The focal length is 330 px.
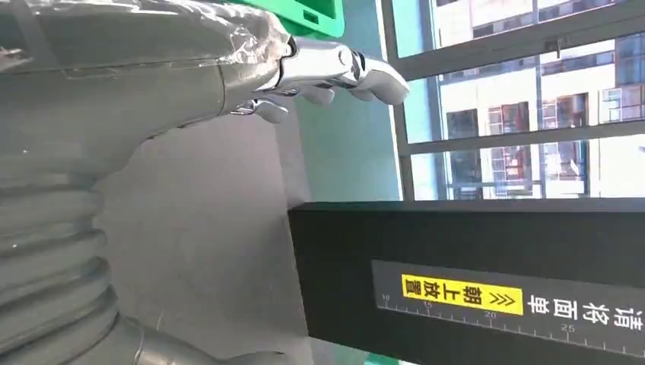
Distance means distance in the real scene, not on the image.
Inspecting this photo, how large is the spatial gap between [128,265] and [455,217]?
23.3 centimetres

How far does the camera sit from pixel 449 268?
0.263m

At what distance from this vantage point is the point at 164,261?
229 millimetres

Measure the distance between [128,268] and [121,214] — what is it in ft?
0.117

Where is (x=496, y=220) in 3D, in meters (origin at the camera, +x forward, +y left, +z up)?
(0.238, -0.124, -0.026)

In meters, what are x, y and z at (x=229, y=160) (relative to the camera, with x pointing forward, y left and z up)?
(0.283, 0.086, 0.021)

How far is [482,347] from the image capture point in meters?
0.261

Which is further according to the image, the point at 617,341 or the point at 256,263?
the point at 256,263

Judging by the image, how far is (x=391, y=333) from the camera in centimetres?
30.5

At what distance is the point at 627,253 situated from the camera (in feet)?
0.657

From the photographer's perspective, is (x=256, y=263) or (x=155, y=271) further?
(x=256, y=263)

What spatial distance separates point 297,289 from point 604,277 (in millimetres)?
266

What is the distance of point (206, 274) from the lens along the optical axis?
0.851 ft

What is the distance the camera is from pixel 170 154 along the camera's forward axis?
0.235m

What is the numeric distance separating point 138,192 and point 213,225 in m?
0.067

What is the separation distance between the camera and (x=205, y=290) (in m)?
0.258

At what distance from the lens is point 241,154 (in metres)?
0.297

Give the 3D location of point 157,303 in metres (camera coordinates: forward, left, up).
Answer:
(0.223, 0.118, -0.083)

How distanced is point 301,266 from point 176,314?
144 mm

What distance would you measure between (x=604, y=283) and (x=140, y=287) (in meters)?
0.303

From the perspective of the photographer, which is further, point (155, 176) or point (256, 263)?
point (256, 263)
